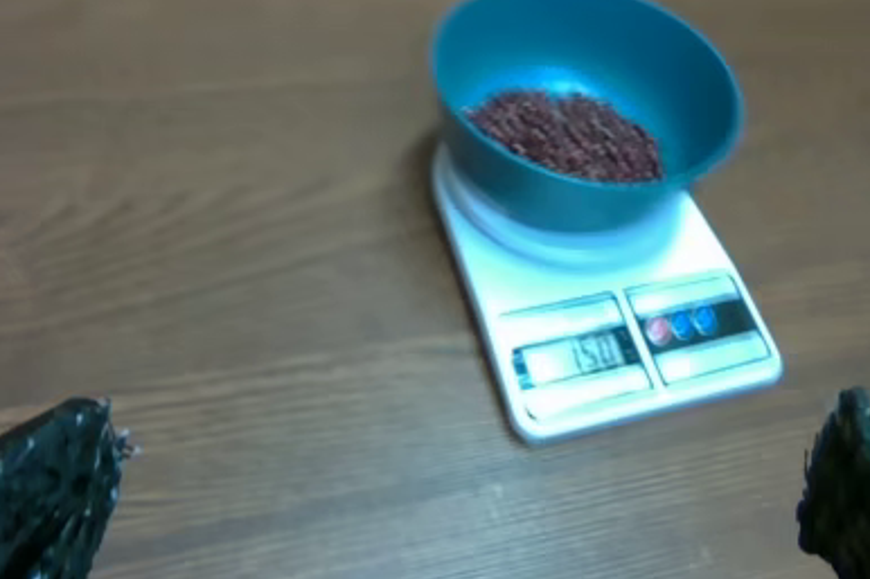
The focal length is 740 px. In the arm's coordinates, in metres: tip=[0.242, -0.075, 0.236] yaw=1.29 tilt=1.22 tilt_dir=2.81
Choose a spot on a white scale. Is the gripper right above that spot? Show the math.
White scale: pixel (625, 332)
Where the gripper would land: below the picture
Offset right in the picture: about 0.114 m
Offset up in the picture: about 0.168 m
Picture right, in the arm's axes = (cos(yaw), sin(yaw)) = (cos(1.29), sin(1.29)) = (0.277, 0.961)
Picture up, in the arm's axes = (-sin(yaw), cos(yaw)) = (-0.961, 0.277)
Move = offset right * picture right + offset up * picture up = 0.114 * (0.277, 0.961) + 0.168 * (-0.961, 0.277) = (-0.130, 0.156) m
Target = tip + move = (0.242, -0.075) + (-0.130, 0.156) = (0.112, 0.081) m
Length of the move = sqrt((-0.130)^2 + 0.156^2) = 0.203 m
Lined up (within 0.02 m)? 0.203 >= 0.02, so no
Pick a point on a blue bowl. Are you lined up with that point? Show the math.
Blue bowl: pixel (555, 34)
Where the gripper would land: below the picture
Offset right in the picture: about 0.074 m
Offset up in the picture: about 0.345 m
Picture right, in the arm's axes = (cos(yaw), sin(yaw)) = (cos(1.29), sin(1.29)) = (0.277, 0.961)
Picture up, in the arm's axes = (-sin(yaw), cos(yaw)) = (-0.961, 0.277)
Move = offset right * picture right + offset up * picture up = 0.074 * (0.277, 0.961) + 0.345 * (-0.961, 0.277) = (-0.311, 0.167) m
Target = tip + move = (0.242, -0.075) + (-0.311, 0.167) = (-0.069, 0.092) m
Length of the move = sqrt((-0.311)^2 + 0.167^2) = 0.353 m
Lined up (within 0.02 m)? 0.353 >= 0.02, so no
